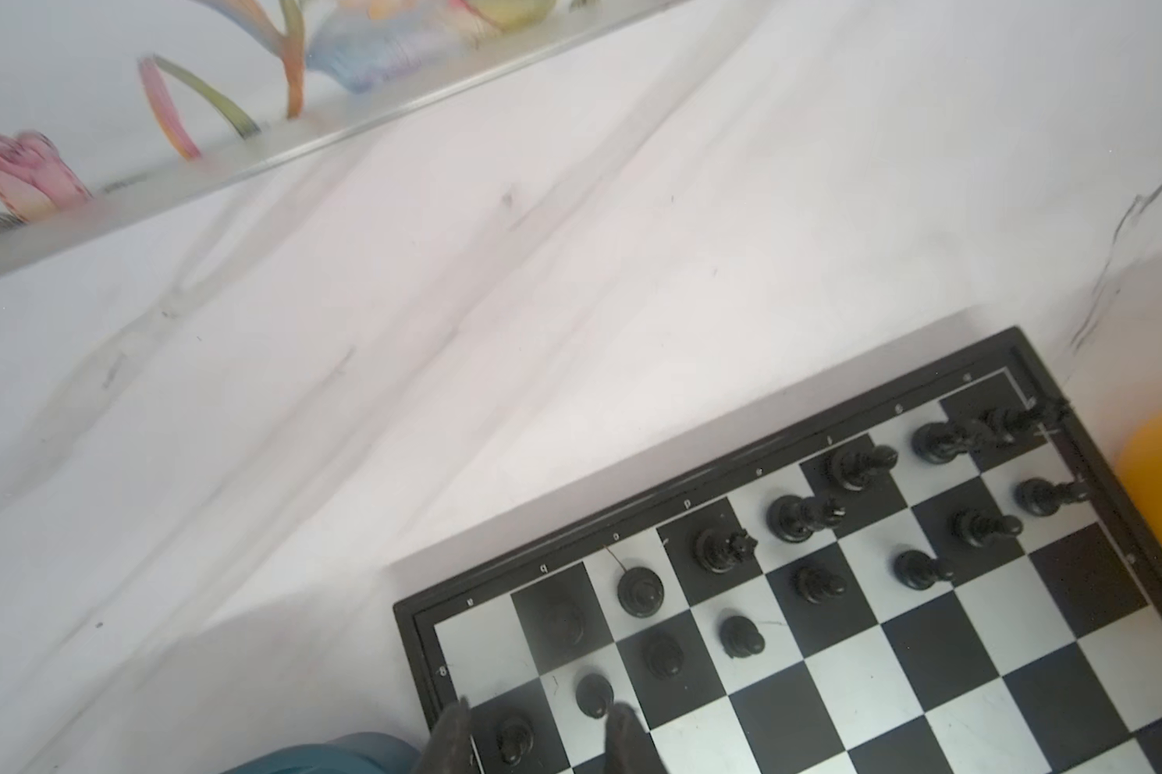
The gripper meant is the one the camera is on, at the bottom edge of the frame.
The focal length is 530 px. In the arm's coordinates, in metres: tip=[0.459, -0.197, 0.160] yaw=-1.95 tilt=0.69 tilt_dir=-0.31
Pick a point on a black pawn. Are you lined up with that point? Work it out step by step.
Black pawn: at (1042, 497)
Spot straight below the gripper: (552, 637)
Error right in the image ≈ 0.210 m
Error up in the image ≈ 0.054 m
Image right, in the arm's axes = (cos(yaw), sin(yaw)) = (cos(-1.95), sin(-1.95)) = (-0.370, -0.929)
Image up, in the arm's axes = (-sin(yaw), cos(yaw)) = (0.929, -0.370)
Move = error right × image right + error up × image up = 0.210 × (-0.370, -0.929) + 0.054 × (0.929, -0.370) = (-0.028, -0.215) m
New position = tip + move = (0.459, -0.197) + (-0.028, -0.215) = (0.431, -0.412) m
Length of the move = √((-0.028)² + (-0.215)²) = 0.217 m
Lined up (within 0.02 m)? 0.217 ≥ 0.02, so no
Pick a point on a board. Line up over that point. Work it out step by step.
Board: at (1007, 740)
Spot straight below the gripper: (552, 637)
Error right in the image ≈ 0.184 m
Error up in the image ≈ -0.037 m
Image right, in the arm's axes = (cos(yaw), sin(yaw)) = (cos(-1.95), sin(-1.95)) = (-0.370, -0.929)
Image up, in the arm's axes = (-sin(yaw), cos(yaw)) = (0.929, -0.370)
Move = error right × image right + error up × image up = 0.184 × (-0.370, -0.929) + (-0.037) × (0.929, -0.370) = (-0.102, -0.157) m
New position = tip + move = (0.459, -0.197) + (-0.102, -0.157) = (0.357, -0.354) m
Length of the move = √((-0.102)² + (-0.157)²) = 0.187 m
Already lined up (within 0.02 m)? 0.187 ≥ 0.02, so no
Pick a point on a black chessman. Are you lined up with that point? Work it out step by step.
Black chessman: at (855, 464)
Spot straight below the gripper: (552, 637)
Error right in the image ≈ 0.132 m
Error up in the image ≈ 0.068 m
Image right, in the arm's axes = (cos(yaw), sin(yaw)) = (cos(-1.95), sin(-1.95)) = (-0.370, -0.929)
Image up, in the arm's axes = (-sin(yaw), cos(yaw)) = (0.929, -0.370)
Move = error right × image right + error up × image up = 0.132 × (-0.370, -0.929) + 0.068 × (0.929, -0.370) = (0.014, -0.148) m
New position = tip + move = (0.459, -0.197) + (0.014, -0.148) = (0.473, -0.345) m
Length of the move = √(0.014² + (-0.148)²) = 0.149 m
Lined up (within 0.02 m)? 0.149 ≥ 0.02, so no
